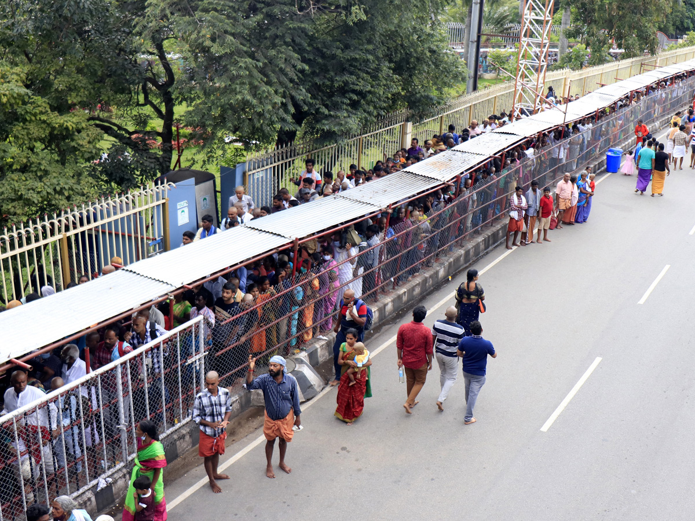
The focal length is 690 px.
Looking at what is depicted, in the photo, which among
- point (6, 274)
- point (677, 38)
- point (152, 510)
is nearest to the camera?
point (152, 510)

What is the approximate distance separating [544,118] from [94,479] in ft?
46.1

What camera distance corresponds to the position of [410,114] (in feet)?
54.4

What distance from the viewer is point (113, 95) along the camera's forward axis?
12.8m

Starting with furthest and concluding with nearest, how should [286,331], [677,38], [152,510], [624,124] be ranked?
[677,38]
[624,124]
[286,331]
[152,510]

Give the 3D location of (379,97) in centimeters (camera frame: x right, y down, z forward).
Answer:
(67, -342, 1452)

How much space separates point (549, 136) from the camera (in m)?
17.4

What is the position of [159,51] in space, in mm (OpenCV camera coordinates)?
(-3623, -4036, 13344)

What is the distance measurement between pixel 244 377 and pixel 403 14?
8769 mm

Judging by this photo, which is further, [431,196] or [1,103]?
[431,196]

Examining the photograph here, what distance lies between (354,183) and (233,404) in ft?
21.1

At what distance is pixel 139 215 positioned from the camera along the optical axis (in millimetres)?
10016

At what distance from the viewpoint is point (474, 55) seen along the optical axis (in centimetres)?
2120

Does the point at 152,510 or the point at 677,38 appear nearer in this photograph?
the point at 152,510

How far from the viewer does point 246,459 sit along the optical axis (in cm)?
756

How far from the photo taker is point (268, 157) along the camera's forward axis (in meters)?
12.7

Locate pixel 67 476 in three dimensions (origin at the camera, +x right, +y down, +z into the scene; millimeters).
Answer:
(-2530, 1949, 6254)

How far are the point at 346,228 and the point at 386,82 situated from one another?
5.45m

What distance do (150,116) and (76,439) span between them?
9.98 metres

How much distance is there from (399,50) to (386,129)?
73.1 inches

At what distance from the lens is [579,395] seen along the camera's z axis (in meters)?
8.85

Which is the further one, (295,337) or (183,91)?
(183,91)

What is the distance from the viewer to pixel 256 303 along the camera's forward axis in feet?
27.4
